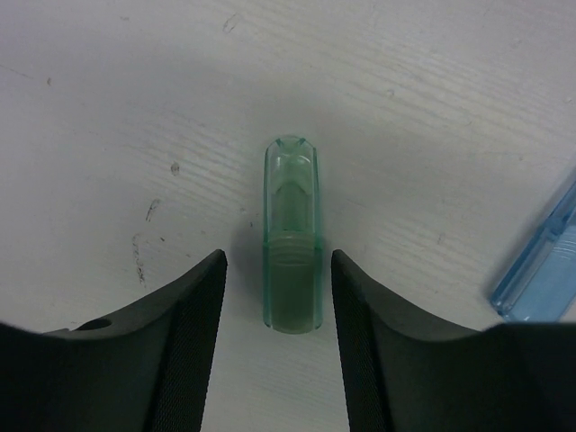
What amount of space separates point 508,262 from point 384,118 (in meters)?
0.08

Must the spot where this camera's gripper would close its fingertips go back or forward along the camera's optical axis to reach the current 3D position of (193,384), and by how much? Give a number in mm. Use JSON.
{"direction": "back", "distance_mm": 53}

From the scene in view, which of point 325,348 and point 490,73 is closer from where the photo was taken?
point 490,73

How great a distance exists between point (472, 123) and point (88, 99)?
0.16m

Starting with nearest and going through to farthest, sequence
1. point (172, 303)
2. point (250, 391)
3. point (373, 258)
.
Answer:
point (172, 303), point (373, 258), point (250, 391)

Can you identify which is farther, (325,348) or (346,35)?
(325,348)

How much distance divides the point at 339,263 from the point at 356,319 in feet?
0.14

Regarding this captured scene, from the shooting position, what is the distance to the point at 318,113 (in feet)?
0.46

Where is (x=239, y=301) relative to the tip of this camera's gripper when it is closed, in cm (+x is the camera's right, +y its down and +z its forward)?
(-1.7, 1.4, 1.7)

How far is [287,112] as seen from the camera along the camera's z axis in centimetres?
14.0

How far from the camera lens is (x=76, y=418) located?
4.9 centimetres

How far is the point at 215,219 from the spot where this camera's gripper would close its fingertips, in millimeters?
36

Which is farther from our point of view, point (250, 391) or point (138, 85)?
point (250, 391)

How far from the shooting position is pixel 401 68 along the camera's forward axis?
132mm

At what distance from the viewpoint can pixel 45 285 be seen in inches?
6.75

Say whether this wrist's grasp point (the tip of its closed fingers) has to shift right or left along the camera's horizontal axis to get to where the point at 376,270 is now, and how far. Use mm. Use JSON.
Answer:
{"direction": "right", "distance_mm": 45}

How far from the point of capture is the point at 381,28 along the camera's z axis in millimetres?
129

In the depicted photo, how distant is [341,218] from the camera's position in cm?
15.1

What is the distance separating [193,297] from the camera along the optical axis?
0.10 metres

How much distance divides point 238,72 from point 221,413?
170 millimetres

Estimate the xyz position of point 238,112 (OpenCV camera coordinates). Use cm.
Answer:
(-2.2, -4.3, 14.1)

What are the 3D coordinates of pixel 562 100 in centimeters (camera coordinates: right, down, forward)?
(10.2, -4.5, 13.1)

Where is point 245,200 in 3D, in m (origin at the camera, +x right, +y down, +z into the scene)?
(-0.021, -0.008, 0.151)

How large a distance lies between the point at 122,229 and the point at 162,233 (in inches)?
0.74

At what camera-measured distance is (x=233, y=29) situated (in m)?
0.13

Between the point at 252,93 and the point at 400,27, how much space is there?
0.199 ft

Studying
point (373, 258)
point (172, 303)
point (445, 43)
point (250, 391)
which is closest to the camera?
point (172, 303)
